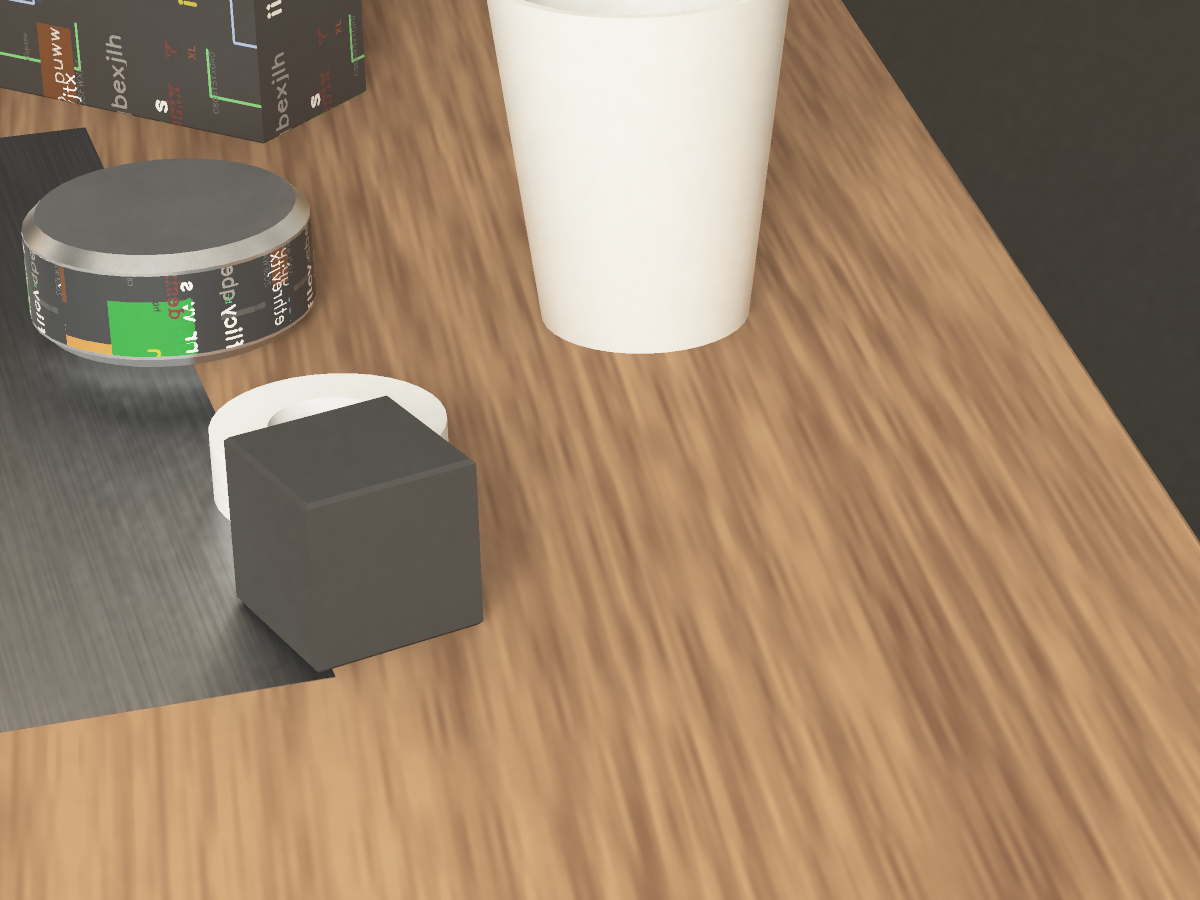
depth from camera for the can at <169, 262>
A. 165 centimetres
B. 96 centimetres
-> B.
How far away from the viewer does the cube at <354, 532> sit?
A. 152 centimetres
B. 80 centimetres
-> B.
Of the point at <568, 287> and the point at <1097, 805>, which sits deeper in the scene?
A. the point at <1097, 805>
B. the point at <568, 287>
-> B.
